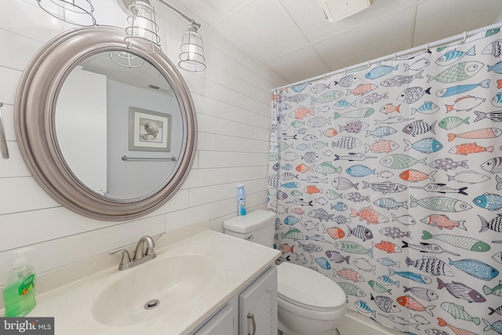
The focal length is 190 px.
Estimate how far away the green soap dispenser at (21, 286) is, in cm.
57.8
